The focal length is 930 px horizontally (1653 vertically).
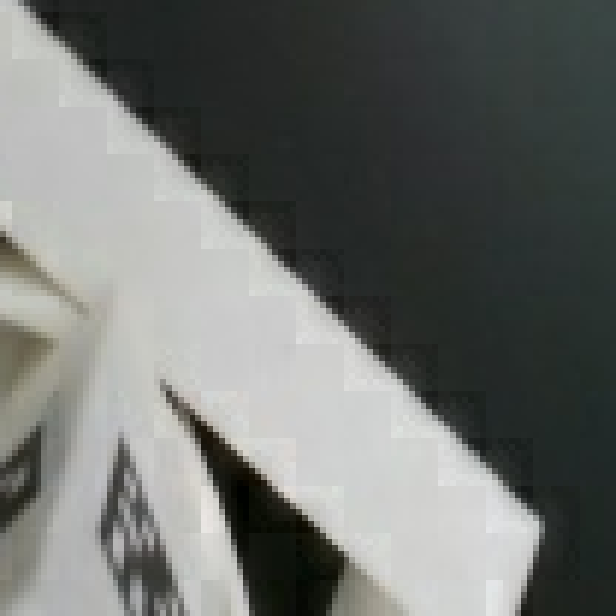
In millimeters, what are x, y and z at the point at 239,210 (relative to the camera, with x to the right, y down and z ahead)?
(-14, -11, 190)

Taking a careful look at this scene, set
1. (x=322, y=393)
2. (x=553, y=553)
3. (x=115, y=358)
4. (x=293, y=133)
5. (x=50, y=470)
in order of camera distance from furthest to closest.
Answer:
(x=553, y=553), (x=293, y=133), (x=322, y=393), (x=115, y=358), (x=50, y=470)

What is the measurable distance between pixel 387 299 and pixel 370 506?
3.7 cm

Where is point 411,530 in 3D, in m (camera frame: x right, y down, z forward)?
(0.019, 0.023, 0.174)

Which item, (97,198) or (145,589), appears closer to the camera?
(145,589)

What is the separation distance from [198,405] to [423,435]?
0.137 feet

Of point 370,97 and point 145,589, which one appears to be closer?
point 145,589

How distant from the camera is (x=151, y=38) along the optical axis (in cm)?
18.2

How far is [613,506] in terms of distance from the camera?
219 millimetres

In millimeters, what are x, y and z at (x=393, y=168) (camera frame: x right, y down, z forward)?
(18, -16, 198)

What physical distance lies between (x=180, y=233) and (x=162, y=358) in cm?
1.2

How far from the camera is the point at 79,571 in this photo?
0.106 m

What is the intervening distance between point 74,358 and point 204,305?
2.5 cm

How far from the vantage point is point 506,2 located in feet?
0.661

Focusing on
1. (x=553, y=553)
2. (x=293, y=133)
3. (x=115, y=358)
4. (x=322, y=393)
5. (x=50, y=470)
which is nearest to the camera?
(x=50, y=470)

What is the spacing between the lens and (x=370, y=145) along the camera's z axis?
0.643 ft

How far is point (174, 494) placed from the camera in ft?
0.494

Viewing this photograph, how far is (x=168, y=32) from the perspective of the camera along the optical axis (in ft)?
0.599

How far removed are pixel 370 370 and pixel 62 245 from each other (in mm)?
56

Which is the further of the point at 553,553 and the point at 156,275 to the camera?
the point at 553,553

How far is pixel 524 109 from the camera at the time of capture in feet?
0.672

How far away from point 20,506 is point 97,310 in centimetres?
4.1

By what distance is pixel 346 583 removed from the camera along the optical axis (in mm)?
199
